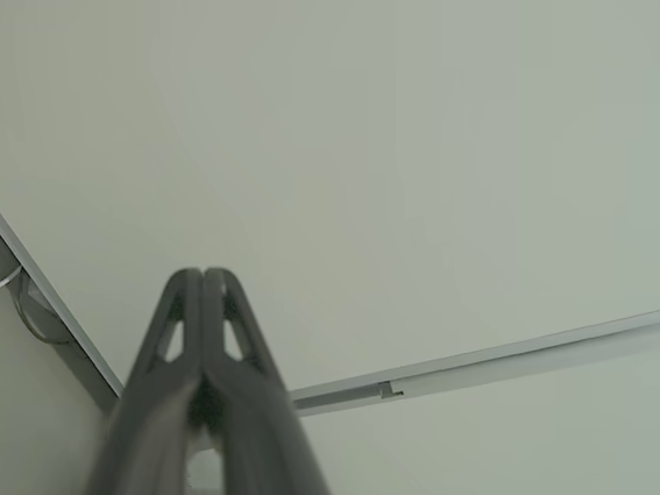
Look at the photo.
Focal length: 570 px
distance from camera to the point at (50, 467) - 76.4 cm
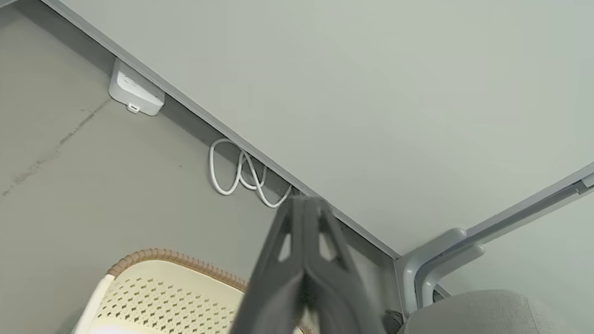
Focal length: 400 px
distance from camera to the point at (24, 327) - 43.5 cm
